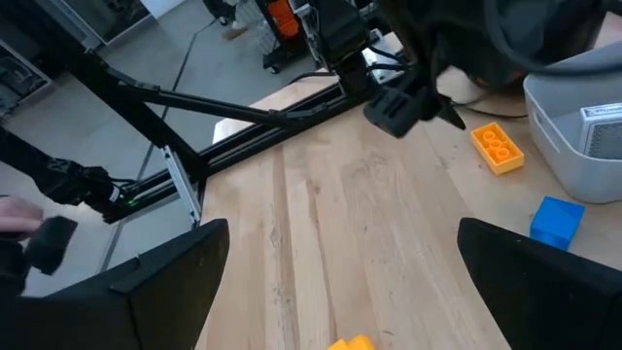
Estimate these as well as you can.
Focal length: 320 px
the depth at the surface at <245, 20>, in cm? It's about 253.6 centimeters away.
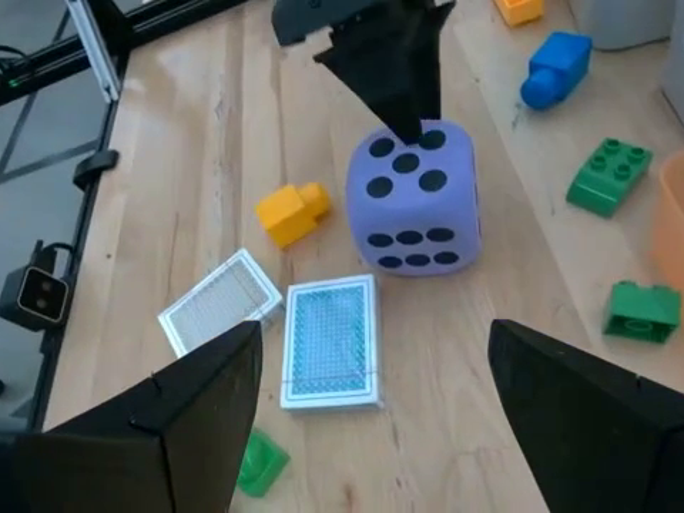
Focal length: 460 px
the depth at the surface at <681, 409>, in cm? It's about 6.3 centimeters away.
